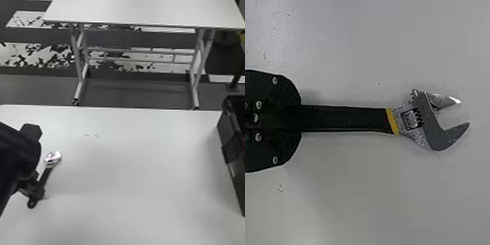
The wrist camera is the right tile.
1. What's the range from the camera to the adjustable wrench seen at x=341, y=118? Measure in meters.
About 0.168 meters from the camera.
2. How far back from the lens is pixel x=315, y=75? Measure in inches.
The depth is 7.2 inches.
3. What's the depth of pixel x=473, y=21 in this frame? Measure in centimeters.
Looks like 17.5 centimeters.
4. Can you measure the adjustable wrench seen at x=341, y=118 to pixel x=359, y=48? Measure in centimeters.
It's about 6.1 centimeters.
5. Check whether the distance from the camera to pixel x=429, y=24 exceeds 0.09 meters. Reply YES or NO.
YES
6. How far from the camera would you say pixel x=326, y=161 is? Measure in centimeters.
Approximately 18.5 centimeters.
